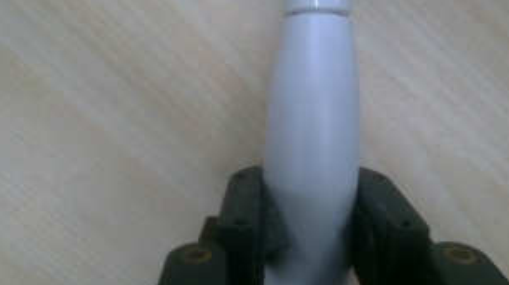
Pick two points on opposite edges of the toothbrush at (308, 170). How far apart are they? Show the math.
Physical size ≈ 2.3 cm
Edge pixels: (264, 170), (356, 171)
Apparent size = sqrt((356 - 264)^2 + (171 - 170)^2) = 92 px
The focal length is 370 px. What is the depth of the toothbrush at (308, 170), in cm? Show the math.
Depth = focal length * physical size / apparent size = 370 * 2.3 / 92 = 9.2 cm
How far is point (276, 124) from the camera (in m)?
0.088
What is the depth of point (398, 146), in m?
0.118
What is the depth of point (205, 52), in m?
0.113
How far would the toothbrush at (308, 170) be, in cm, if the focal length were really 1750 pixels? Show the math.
Depth = focal length * physical size / apparent size = 1750 * 2.3 / 92 = 43.7 cm
